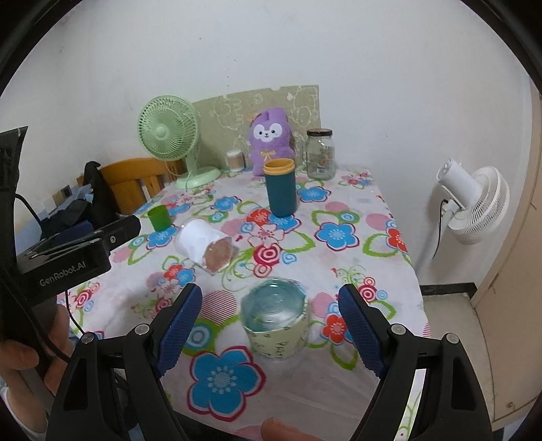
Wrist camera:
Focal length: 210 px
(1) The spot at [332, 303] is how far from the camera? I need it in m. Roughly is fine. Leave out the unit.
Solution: 0.25
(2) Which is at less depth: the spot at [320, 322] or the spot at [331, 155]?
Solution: spot at [320, 322]
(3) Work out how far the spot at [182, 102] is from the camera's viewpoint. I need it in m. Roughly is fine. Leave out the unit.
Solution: 0.48
